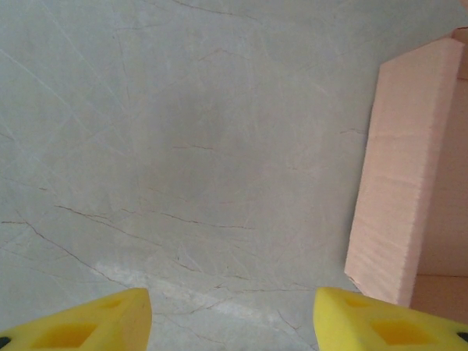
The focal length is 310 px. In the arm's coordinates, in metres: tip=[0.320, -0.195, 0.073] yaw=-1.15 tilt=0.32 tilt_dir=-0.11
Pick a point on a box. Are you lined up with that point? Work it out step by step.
Box: at (415, 255)
Spot straight below the gripper: (212, 241)
Gap right in the image ~ 0.066 m
Gap up in the image ~ 0.009 m (measured parallel to the ground, though from here the point appears below the landing spot)
Image right, in the arm's axes = (cos(yaw), sin(yaw)) = (cos(-1.15), sin(-1.15)) = (0.408, -0.913)
Image up, in the arm's axes = (-sin(yaw), cos(yaw)) = (0.913, 0.408)
Move = gap right * image right + gap up * image up = 0.066 * (0.408, -0.913) + 0.009 * (0.913, 0.408) = (0.035, -0.057) m
Goal = tip + move = (0.320, -0.195) + (0.035, -0.057) = (0.355, -0.252) m
Length of the move = sqrt(0.035**2 + (-0.057)**2) = 0.067 m
Lined up (within 0.02 m)? 0.067 >= 0.02, so no
